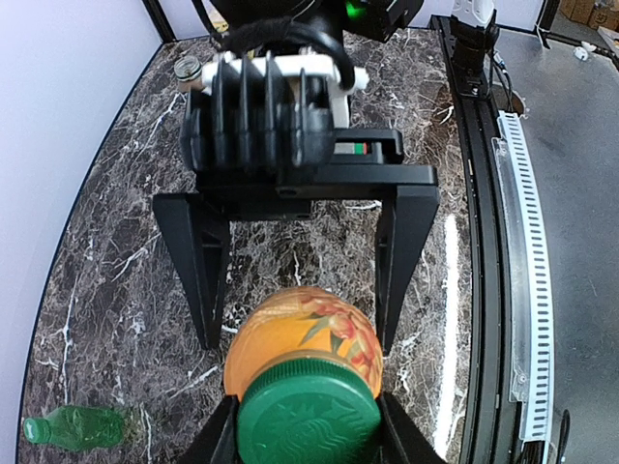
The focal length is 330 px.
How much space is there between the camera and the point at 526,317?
358mm

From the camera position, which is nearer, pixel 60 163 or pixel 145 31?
pixel 60 163

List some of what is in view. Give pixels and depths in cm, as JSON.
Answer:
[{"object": "tabletop", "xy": [117, 243], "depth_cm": 50.4}, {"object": "slim green bottle", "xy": [73, 426], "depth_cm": 28.4}, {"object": "green cap", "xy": [307, 411], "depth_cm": 7.4}, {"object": "orange juice bottle", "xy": [299, 333], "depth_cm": 10.6}]

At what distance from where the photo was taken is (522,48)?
569mm

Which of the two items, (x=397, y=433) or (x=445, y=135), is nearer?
(x=397, y=433)

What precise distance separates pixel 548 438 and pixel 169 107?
34.01 inches

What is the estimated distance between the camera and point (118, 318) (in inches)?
17.58

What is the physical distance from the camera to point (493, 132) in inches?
18.99

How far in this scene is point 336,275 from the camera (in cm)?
42.8

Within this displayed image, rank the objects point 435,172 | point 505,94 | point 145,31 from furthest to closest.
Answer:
1. point 145,31
2. point 505,94
3. point 435,172

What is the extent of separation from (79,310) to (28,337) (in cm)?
16.5

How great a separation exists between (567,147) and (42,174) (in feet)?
3.20

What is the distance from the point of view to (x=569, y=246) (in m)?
0.38

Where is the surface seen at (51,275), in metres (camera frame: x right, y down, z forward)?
(-0.471, 0.079, 0.500)

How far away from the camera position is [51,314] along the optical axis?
1.530 feet

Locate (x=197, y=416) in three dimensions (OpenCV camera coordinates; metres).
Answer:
(-0.135, 0.239, 0.374)

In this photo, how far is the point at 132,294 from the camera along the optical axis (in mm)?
460

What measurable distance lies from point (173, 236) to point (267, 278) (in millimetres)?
305
